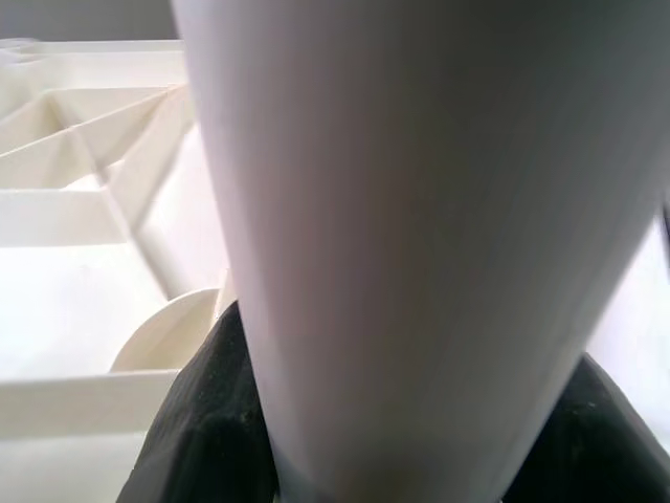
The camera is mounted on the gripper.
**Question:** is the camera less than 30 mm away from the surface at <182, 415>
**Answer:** Nope.

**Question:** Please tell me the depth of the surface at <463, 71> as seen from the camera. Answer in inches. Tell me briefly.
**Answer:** The depth of the surface at <463, 71> is 1.6 in.

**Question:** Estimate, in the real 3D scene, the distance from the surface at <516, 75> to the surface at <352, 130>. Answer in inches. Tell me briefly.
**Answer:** distance from the surface at <516, 75> to the surface at <352, 130> is roughly 0.7 in

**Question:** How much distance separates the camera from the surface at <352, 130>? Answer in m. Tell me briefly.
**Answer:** The z-distance from the camera to the surface at <352, 130> is 0.045 m.

